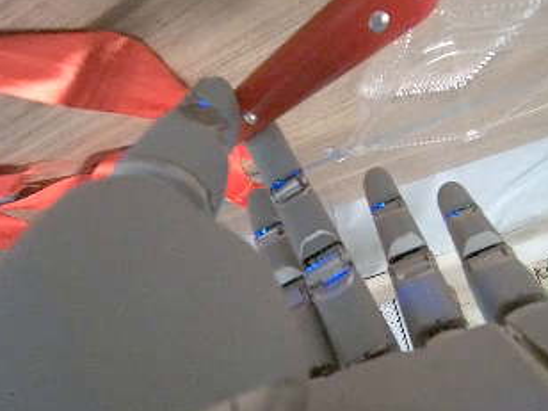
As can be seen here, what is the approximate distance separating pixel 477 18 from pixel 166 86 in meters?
0.20

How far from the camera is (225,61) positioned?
25.5 cm

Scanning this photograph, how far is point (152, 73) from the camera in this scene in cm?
24.0

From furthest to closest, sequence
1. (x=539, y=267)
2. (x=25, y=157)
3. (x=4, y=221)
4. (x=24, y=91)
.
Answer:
(x=539, y=267)
(x=4, y=221)
(x=25, y=157)
(x=24, y=91)

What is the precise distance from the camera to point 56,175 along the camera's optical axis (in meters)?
0.36

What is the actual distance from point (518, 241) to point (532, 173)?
0.337ft

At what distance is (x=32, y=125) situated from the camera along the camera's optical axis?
28.5 centimetres

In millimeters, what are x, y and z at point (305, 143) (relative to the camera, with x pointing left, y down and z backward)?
(-34, -57, -410)

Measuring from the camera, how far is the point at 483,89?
1.087 ft

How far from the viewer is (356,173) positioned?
552 millimetres

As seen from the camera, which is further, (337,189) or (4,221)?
(337,189)

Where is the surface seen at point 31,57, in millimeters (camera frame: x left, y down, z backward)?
(111, -62, -209)

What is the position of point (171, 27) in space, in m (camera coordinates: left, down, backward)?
(0.050, -0.082, -0.219)

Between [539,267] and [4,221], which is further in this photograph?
[539,267]

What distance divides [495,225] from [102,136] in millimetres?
594

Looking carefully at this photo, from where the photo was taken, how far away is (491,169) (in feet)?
2.07

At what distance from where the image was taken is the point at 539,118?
1.604ft

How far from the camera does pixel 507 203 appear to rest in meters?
0.62

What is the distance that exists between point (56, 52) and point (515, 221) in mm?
651

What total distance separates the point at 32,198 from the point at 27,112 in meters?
0.12

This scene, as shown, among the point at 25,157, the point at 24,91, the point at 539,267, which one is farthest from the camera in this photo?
the point at 539,267

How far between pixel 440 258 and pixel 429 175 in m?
0.14

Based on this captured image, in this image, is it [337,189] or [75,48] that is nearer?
[75,48]
